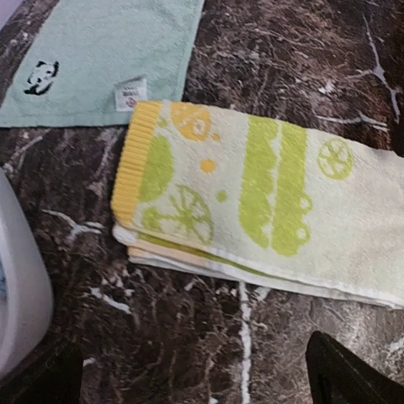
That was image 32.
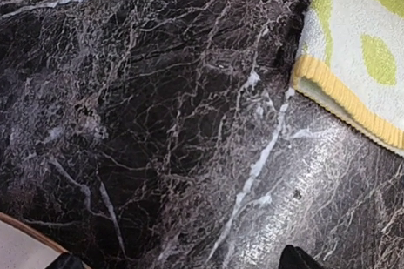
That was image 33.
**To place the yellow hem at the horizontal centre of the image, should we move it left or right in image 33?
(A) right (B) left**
(B)

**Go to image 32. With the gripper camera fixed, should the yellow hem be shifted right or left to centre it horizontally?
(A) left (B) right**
(B)

